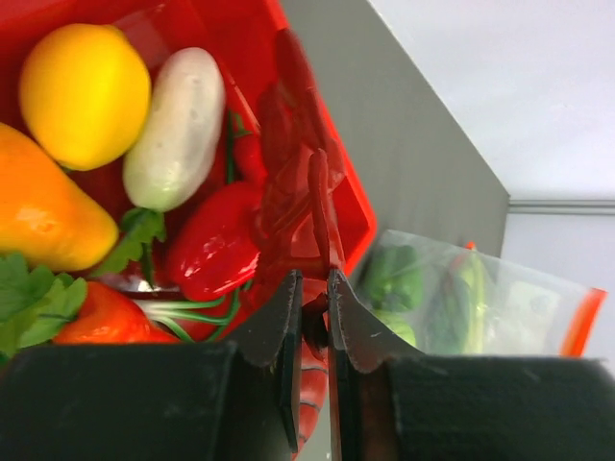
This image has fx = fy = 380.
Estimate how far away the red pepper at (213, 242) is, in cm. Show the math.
True span: about 8.2 cm
Opposite edges: (210, 300), (217, 190)
Span in the image = sqrt((217 - 210)^2 + (300 - 190)^2) = 110 px
Distance from the camera = focal length * true span / span in the image = 380 * 8.2 / 110 = 28.3 cm
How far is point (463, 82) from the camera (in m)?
0.601
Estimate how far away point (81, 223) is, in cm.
21.5
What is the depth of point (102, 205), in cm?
25.7
